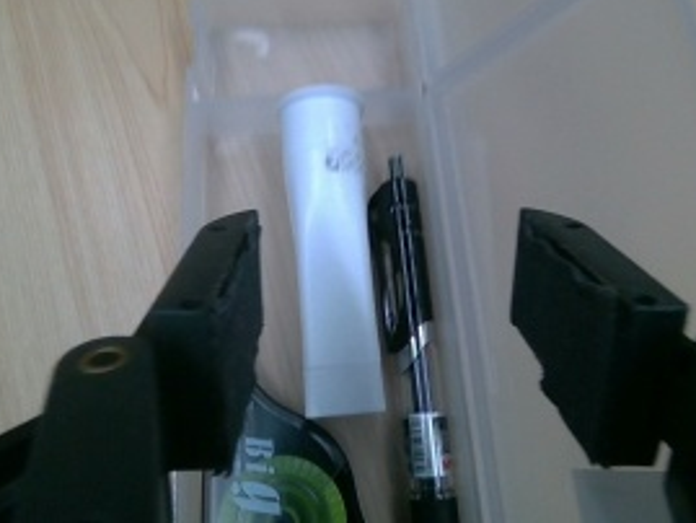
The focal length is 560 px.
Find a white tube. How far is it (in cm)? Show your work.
Pixel: (319, 110)
Endpoints: (318, 86), (344, 411)
Apparent size = sqrt((344 - 318)^2 + (411 - 86)^2) = 326 px
Actual size: about 8.9 cm
Depth = focal length * actual size / apparent size = 560 * 8.9 / 326 = 15.3 cm
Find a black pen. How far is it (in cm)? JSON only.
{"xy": [391, 205], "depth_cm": 16.5}
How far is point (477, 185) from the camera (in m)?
0.18
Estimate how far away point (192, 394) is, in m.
0.07
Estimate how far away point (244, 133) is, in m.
0.18
